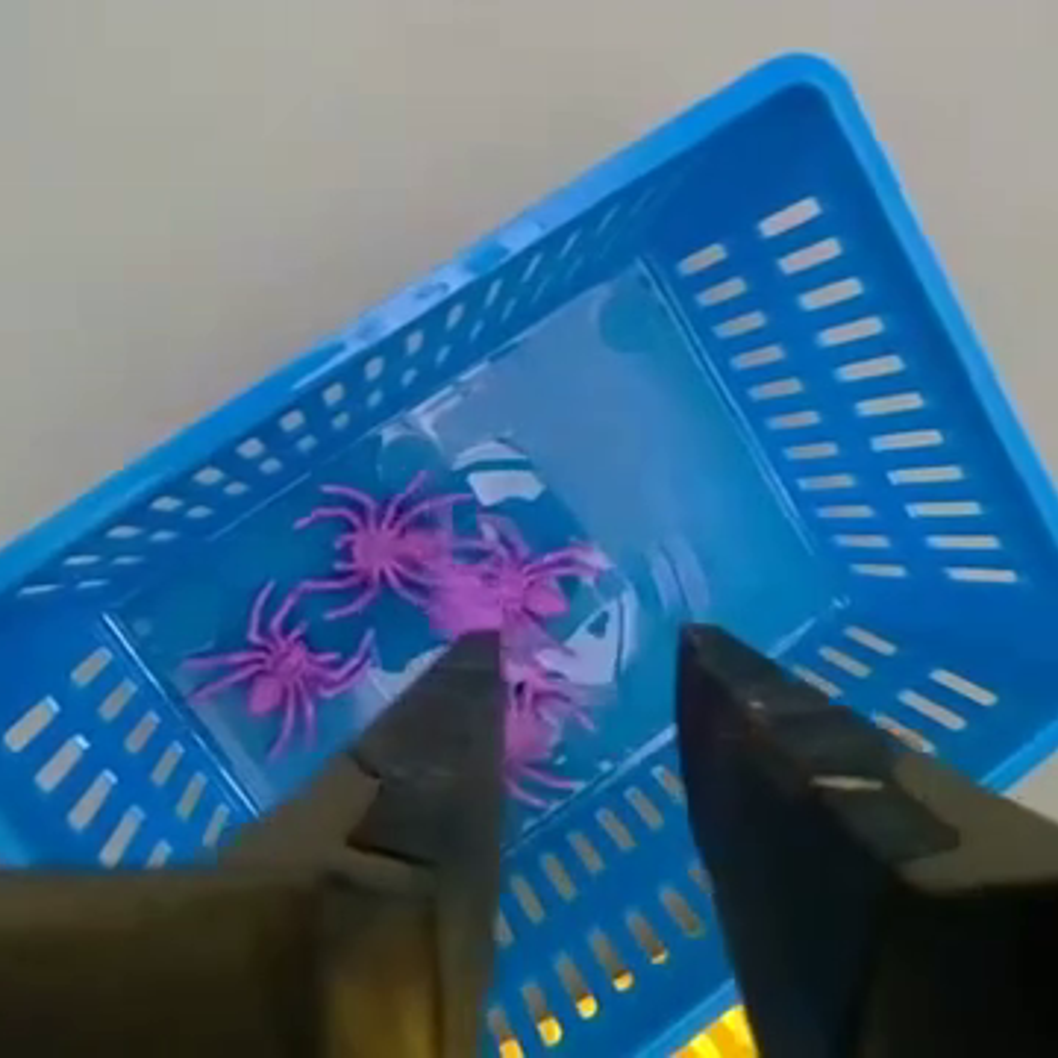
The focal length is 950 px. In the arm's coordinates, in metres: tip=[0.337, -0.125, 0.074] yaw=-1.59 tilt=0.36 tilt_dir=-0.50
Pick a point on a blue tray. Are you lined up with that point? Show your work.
Blue tray: at (794, 351)
Where the gripper would land: (477, 606)
Error right in the image ≈ 0.053 m
Error up in the image ≈ 0.047 m
Image right, in the arm's axes = (cos(yaw), sin(yaw)) = (cos(-1.59), sin(-1.59)) = (-0.019, -1.000)
Image up, in the arm's axes = (-sin(yaw), cos(yaw)) = (1.000, -0.019)
Move = error right × image right + error up × image up = 0.053 × (-0.019, -1.000) + 0.047 × (1.000, -0.019) = (0.046, -0.054) m
Goal = tip + move = (0.337, -0.125) + (0.046, -0.054) = (0.383, -0.179) m
Length of the move = √(0.046² + (-0.054)²) = 0.071 m
Lined up (within 0.02 m)? 0.071 ≥ 0.02, so no
